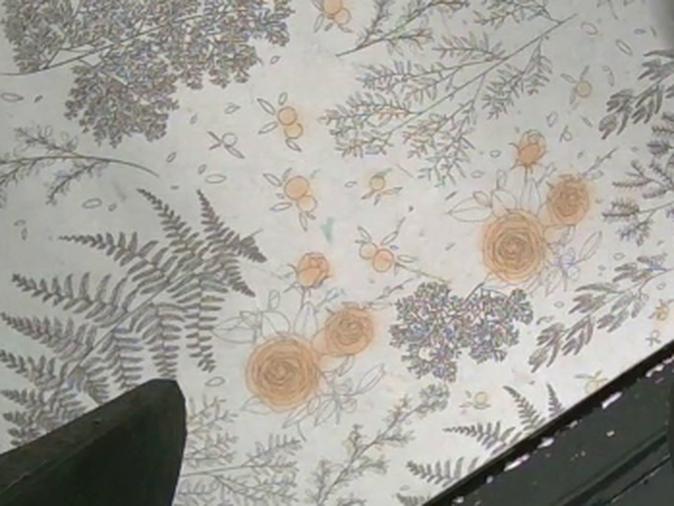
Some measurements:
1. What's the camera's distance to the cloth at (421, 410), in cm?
About 47.3 cm
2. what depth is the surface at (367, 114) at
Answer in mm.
About 443 mm
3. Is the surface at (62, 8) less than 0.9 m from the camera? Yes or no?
Yes
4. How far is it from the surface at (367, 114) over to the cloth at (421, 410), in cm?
About 16.9 cm
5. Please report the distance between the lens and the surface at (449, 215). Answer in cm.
About 45.9 cm
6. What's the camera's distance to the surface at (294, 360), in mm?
About 453 mm
